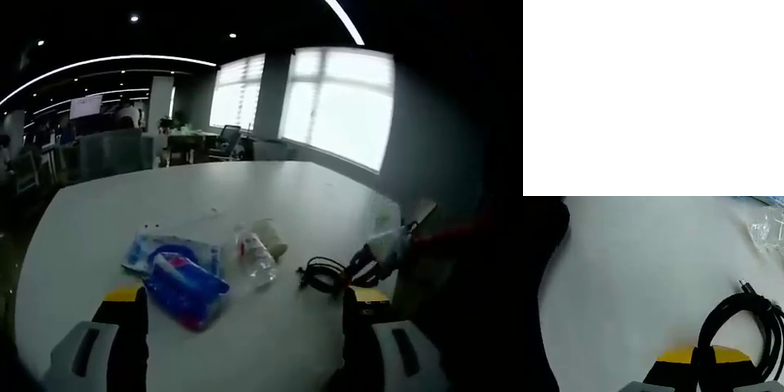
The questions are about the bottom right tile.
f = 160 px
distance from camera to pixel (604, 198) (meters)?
I'd estimate 0.202 metres.

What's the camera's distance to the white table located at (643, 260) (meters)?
The camera is 0.167 metres from the white table located at (643, 260).

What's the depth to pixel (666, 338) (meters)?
The camera is 0.143 metres from pixel (666, 338).

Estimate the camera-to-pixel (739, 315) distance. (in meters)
Looks like 0.142 metres.

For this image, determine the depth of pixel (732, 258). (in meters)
0.161 metres, roughly.

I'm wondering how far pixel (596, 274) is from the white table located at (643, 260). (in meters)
They're about 0.056 metres apart.

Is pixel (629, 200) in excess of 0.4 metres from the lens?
no

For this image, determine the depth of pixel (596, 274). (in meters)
0.165 metres from the camera.

